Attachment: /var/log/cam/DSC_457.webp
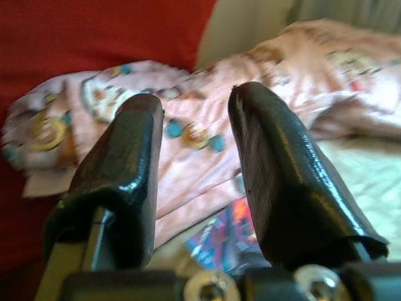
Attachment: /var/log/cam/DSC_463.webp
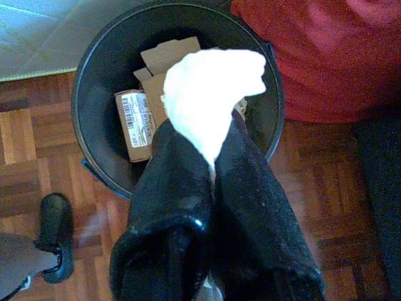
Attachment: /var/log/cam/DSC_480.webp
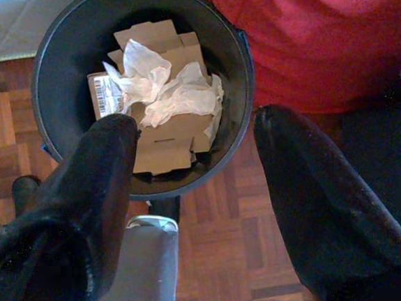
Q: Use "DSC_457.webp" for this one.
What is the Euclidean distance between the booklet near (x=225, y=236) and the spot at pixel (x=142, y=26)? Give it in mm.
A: 597
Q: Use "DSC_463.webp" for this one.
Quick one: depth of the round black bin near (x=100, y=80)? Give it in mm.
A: 434
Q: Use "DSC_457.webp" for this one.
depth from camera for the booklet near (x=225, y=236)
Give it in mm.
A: 455
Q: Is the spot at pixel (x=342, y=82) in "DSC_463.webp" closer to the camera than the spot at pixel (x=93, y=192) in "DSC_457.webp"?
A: No
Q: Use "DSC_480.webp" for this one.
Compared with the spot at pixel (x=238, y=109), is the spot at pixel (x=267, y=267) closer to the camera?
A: No
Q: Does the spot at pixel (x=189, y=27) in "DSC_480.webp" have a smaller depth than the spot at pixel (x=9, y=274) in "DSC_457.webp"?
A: Yes
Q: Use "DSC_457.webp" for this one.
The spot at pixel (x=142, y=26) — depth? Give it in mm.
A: 747
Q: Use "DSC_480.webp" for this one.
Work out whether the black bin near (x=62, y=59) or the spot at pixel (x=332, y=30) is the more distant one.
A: black bin near (x=62, y=59)
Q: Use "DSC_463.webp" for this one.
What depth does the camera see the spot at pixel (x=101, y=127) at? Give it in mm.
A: 459
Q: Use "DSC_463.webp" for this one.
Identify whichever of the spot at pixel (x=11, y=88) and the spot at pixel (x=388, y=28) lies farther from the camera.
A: spot at pixel (x=11, y=88)
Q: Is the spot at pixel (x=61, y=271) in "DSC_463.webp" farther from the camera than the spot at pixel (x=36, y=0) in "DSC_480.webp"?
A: Yes
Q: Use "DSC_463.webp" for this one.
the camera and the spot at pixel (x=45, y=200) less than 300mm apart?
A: No
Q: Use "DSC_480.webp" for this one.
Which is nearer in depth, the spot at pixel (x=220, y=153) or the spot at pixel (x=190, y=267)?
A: spot at pixel (x=220, y=153)
